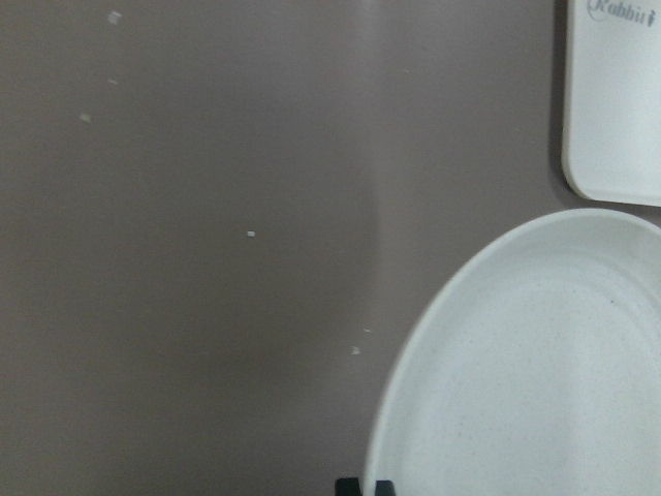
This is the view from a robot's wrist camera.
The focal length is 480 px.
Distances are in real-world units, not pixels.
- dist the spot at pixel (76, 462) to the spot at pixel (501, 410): 22.3 cm
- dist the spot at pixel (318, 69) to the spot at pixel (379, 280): 14.6 cm
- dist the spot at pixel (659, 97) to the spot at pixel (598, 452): 37.4 cm
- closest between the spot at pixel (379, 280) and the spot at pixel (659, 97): the spot at pixel (379, 280)
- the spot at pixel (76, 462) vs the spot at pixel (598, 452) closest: the spot at pixel (598, 452)
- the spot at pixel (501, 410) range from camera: 19.0 cm
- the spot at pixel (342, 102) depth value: 32.0 cm
